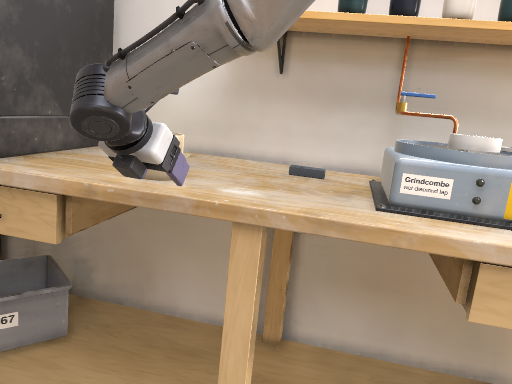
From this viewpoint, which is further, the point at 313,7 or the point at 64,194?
the point at 313,7

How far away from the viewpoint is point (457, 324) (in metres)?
1.376

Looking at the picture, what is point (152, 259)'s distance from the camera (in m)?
1.582

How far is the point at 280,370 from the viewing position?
131.0 centimetres

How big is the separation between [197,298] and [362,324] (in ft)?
1.956

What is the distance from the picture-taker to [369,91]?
1.310 meters

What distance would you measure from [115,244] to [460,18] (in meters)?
1.340

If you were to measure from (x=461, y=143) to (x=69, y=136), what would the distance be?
1.023m

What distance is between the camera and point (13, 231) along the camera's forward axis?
921 mm

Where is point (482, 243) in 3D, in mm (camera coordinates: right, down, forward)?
(374, 85, 700)

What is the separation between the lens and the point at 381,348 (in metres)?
1.447

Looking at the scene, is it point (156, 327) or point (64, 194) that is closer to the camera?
point (64, 194)

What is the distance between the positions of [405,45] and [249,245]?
843 mm

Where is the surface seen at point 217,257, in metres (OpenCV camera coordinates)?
(-0.138, 0.235, 1.522)

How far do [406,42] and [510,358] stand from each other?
1047 millimetres

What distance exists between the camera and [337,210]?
818 millimetres

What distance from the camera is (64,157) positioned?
1102mm

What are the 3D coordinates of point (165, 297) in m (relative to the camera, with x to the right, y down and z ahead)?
(-0.342, 0.398, 1.598)

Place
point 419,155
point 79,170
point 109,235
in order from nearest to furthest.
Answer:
point 419,155 → point 79,170 → point 109,235

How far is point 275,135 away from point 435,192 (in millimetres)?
661

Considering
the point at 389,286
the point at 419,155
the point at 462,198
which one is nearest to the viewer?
the point at 462,198

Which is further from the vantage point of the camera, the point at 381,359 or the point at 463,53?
the point at 381,359

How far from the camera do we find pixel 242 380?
2.828 ft
